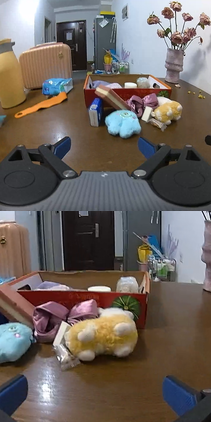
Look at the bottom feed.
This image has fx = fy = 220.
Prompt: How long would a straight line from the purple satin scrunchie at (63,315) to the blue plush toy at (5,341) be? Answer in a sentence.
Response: The blue plush toy at (5,341) lies at a distance from the purple satin scrunchie at (63,315) of about 0.110 metres.

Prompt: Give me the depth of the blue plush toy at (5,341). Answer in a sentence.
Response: The distance from the camera to the blue plush toy at (5,341) is 0.299 metres.

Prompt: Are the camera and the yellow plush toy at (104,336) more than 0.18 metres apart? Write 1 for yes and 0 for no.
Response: 1

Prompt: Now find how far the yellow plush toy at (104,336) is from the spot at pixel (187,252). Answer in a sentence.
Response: The yellow plush toy at (104,336) lies at a distance from the spot at pixel (187,252) of about 1.680 metres.

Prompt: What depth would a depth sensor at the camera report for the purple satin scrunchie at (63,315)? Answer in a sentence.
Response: The purple satin scrunchie at (63,315) sits 0.373 metres from the camera.

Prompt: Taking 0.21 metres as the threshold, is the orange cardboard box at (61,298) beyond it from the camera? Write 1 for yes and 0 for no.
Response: 1

